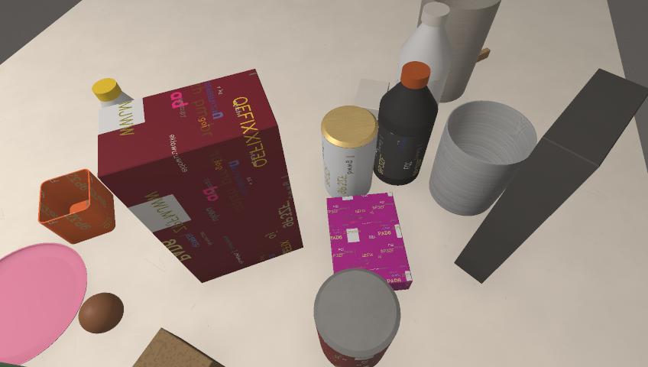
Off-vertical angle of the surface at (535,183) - 0 degrees
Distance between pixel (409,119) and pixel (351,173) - 9.2 centimetres
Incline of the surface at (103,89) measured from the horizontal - 1 degree
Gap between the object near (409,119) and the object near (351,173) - 1.0 centimetres
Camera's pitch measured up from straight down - 34 degrees
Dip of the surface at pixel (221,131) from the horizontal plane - 0 degrees
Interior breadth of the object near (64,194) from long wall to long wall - 5.7 centimetres
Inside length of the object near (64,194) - 6.4 centimetres
